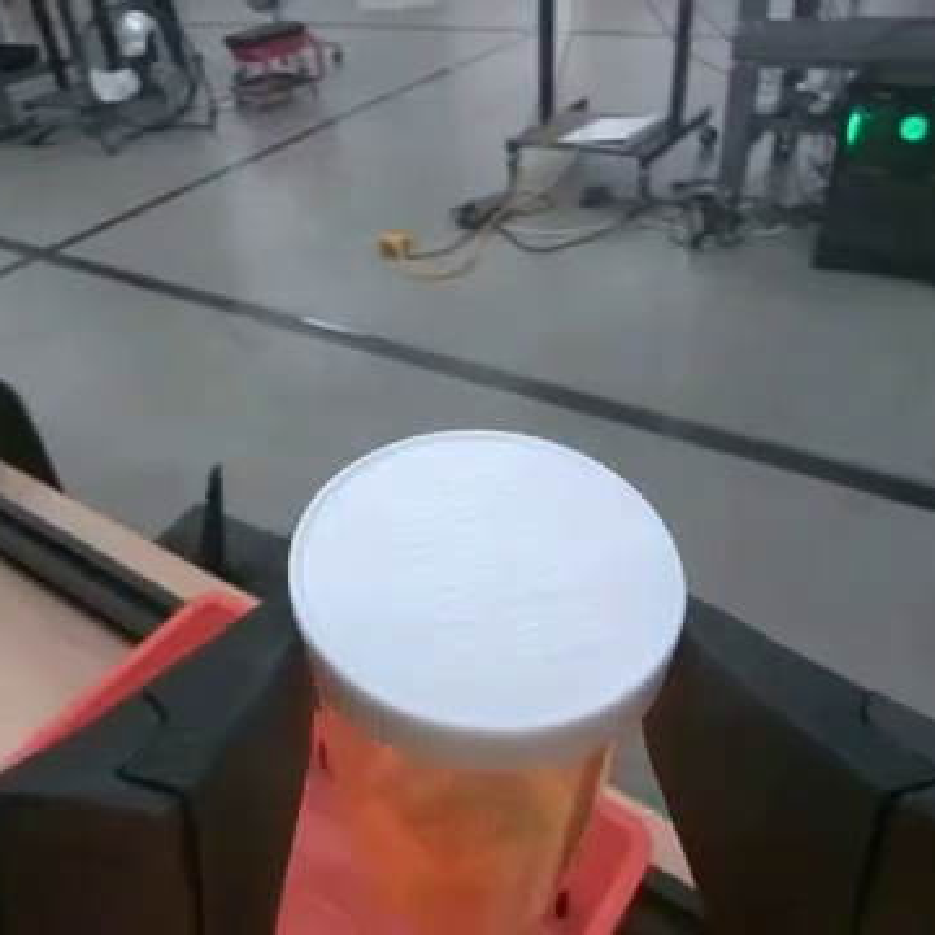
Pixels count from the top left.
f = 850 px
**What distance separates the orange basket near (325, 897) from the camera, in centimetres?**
23.8

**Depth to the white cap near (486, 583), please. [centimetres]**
9.1

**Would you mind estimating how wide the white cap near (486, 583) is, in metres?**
0.041

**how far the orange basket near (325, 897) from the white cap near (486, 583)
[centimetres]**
18.5

